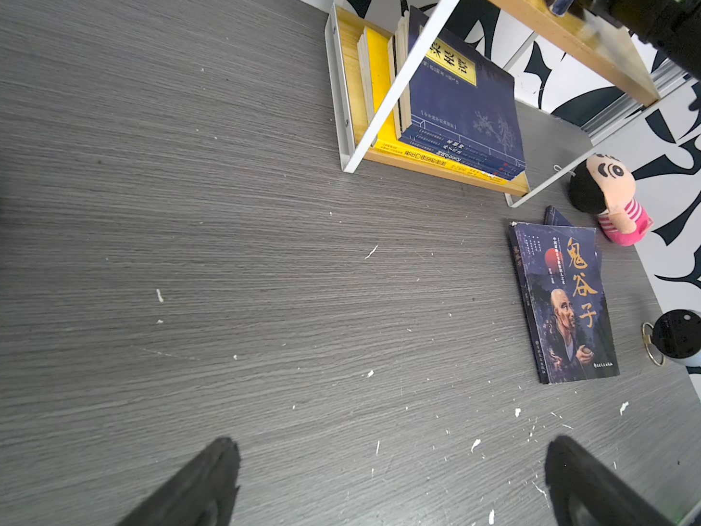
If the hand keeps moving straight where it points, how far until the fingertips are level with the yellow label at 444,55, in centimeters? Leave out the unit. 37.8
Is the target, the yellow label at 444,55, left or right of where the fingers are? right
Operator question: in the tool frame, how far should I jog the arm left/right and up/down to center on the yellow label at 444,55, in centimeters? right: 6.7, up: 13.0
